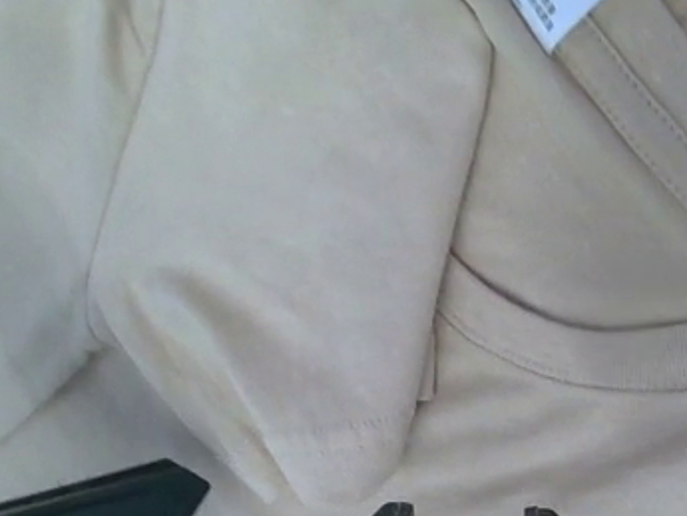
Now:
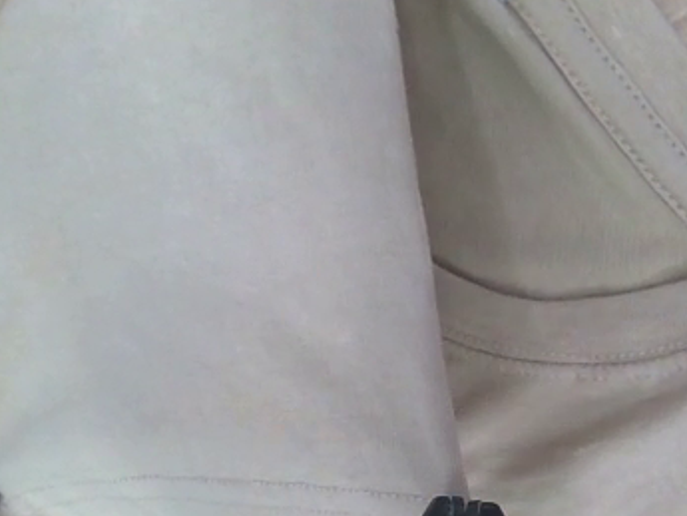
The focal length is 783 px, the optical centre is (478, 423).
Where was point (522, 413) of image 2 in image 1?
[588, 432]
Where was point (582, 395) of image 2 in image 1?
[642, 417]
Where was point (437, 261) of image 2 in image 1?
[504, 294]
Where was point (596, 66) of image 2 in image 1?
[639, 109]
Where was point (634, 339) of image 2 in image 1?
out of view
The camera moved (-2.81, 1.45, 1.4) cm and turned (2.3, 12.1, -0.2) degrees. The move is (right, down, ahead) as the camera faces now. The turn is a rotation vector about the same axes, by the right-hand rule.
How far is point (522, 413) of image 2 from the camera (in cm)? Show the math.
Same point in image 1: (588, 432)
Lens distortion: small
With the camera's turn undone = (588, 432) rotated by (-2.3, -12.1, 0.2) degrees = (422, 463)
Shift in x = 422 - 522 = -100 px
Pixels from centre = 422 - 478 = -56 px
Depth = (focal length * move right - pixels from centre * move ahead) / shift = (783 * (-2.81) - (-56) * 1.4) / (-100) = (-2200.23 - (-78.4)) / (-100) = -2121.83 / (-100) = 21.2 cm
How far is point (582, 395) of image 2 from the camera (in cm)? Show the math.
Same point in image 1: (642, 417)
Lens distortion: small
With the camera's turn undone = (642, 417) rotated by (-2.3, -12.1, 0.2) degrees = (474, 449)
Shift in x = 474 - 582 = -108 px
Pixels from centre = 474 - 478 = -4 px
Depth = (focal length * move right - pixels from centre * move ahead) / shift = (783 * (-2.81) - (-4) * 1.4) / (-108) = (-2200.23 - (-5.6)) / (-108) = -2194.63 / (-108) = 20.3 cm
